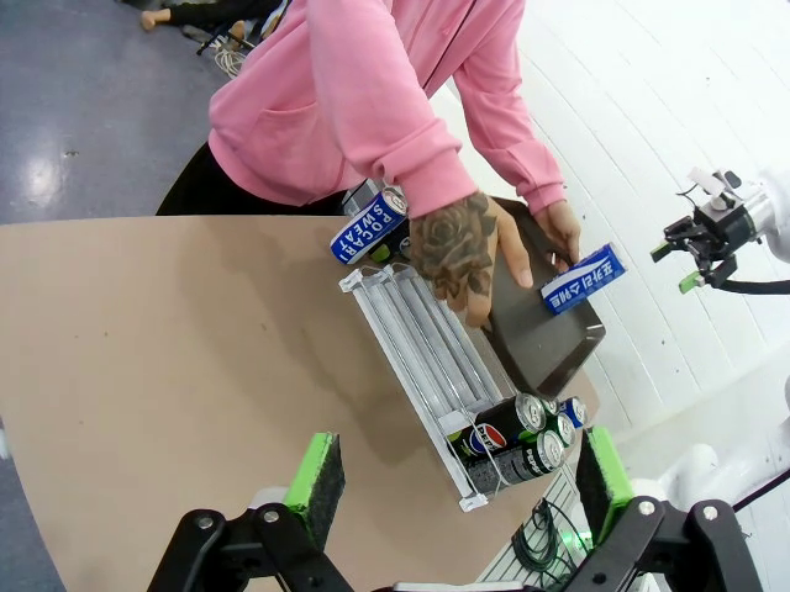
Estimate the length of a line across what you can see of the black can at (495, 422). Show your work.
Physical span ≈ 5.6 cm
Opposite edges: (489, 408), (506, 447)
Span in the image = √((506 − 489)² + (447 − 408)²) = 43 px
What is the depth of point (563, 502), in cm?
99.8
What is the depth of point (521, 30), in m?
1.875
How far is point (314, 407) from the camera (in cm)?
50.6
